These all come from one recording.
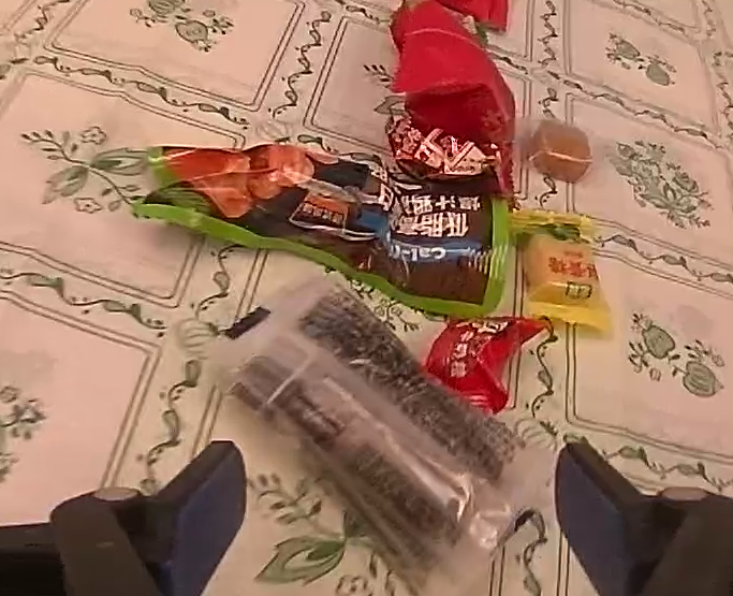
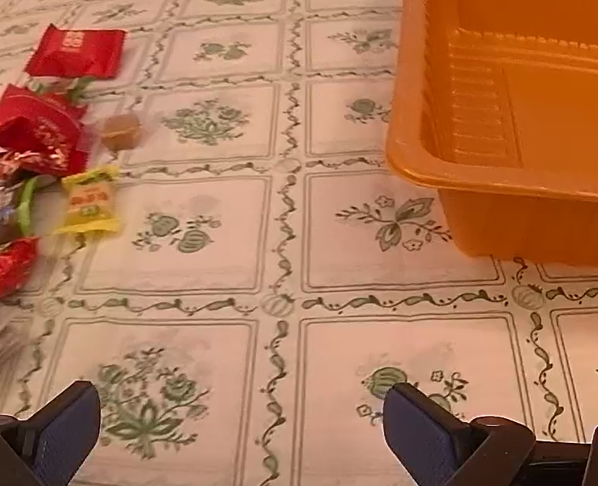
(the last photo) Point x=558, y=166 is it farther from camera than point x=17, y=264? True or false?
True.
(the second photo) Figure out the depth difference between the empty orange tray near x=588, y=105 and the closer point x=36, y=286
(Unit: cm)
6.8 cm.
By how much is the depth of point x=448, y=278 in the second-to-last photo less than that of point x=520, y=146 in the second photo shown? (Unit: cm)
5.4 cm.
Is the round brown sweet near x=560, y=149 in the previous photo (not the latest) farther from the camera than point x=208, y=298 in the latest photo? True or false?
True.
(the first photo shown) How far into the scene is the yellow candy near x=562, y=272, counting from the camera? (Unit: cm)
25.1 cm.
